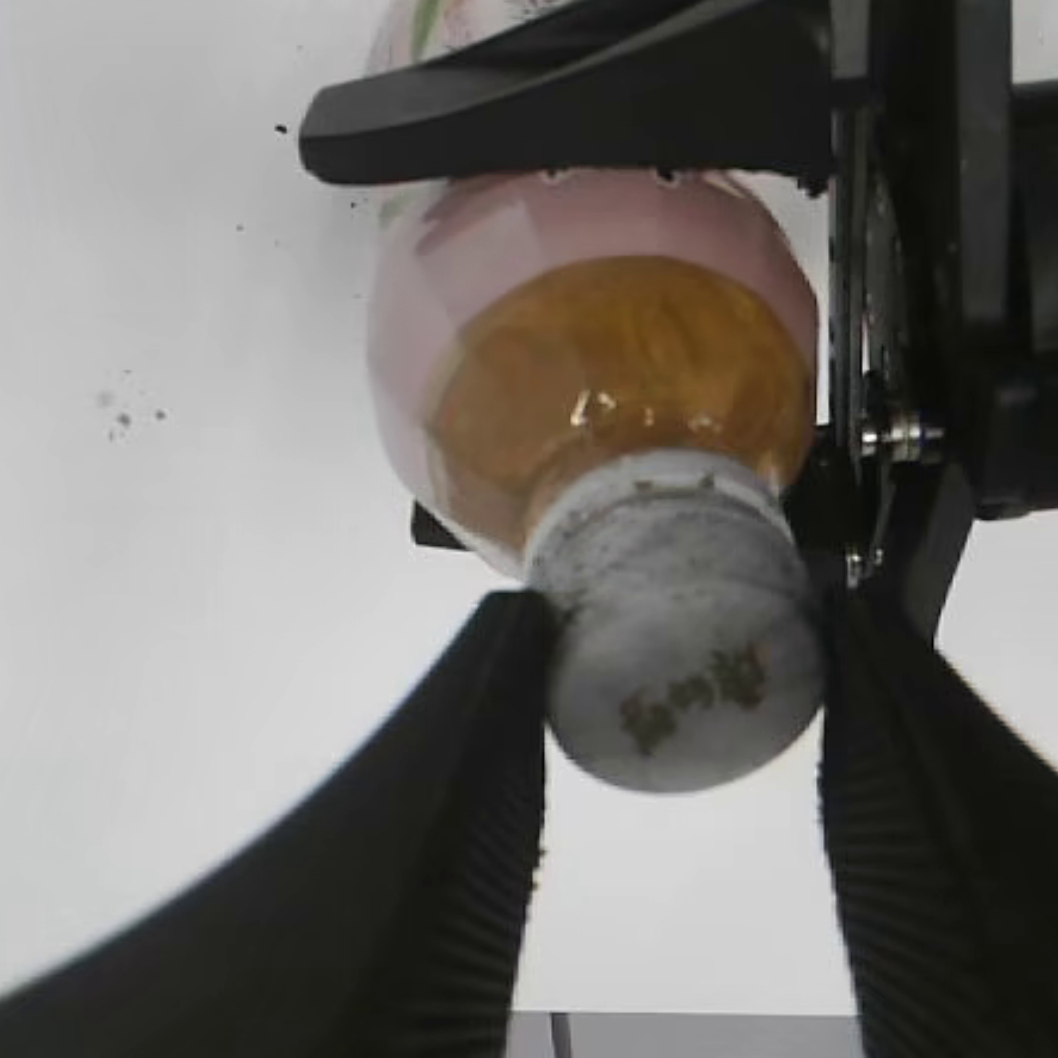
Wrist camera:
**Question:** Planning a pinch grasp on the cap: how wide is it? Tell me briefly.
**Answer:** Around 2.5 cm across.

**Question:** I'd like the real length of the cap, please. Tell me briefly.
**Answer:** Maybe 3.6 cm.

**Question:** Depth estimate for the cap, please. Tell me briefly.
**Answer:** The camera is 10.9 cm from the cap.

